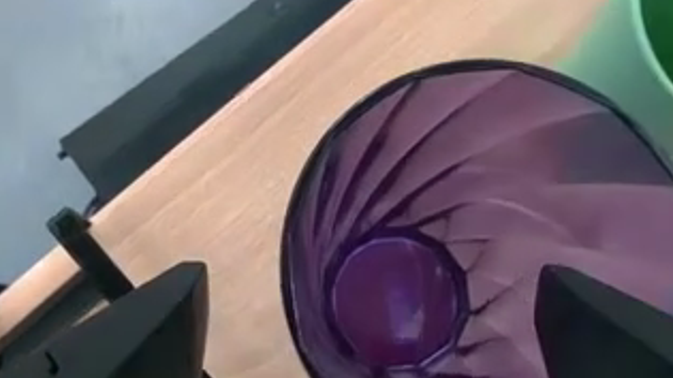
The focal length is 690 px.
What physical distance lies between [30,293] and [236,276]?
187 mm

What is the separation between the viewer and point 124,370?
7.0 cm

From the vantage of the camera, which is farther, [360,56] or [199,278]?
[360,56]

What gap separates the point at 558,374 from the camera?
9.8 centimetres

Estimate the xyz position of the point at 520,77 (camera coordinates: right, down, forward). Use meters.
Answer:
(0.042, -0.025, 0.158)

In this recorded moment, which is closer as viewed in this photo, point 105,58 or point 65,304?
point 65,304

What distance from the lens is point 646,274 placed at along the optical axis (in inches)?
6.41

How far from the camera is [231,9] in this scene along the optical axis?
1282 mm

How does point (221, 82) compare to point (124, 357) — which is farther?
point (221, 82)

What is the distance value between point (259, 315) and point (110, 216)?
0.248ft

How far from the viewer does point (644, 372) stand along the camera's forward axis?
0.078 meters

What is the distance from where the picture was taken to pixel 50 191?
119.9 cm

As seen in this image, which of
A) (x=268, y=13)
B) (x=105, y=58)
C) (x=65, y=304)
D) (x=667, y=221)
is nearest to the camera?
(x=667, y=221)

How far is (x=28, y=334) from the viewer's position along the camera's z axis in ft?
1.328

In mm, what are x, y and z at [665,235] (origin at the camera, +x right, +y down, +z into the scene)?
(74, 10, 156)

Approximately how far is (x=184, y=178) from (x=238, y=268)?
4.5cm

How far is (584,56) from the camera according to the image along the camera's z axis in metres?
0.244

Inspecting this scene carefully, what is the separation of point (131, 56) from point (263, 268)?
106.0 centimetres

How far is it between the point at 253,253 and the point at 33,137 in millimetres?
1057

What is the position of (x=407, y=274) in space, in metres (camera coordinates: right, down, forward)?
(0.029, 0.035, 0.287)

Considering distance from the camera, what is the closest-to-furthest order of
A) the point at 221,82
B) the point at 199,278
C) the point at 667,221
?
the point at 199,278 < the point at 667,221 < the point at 221,82

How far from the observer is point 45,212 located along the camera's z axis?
119.2cm

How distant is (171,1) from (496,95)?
1213 millimetres
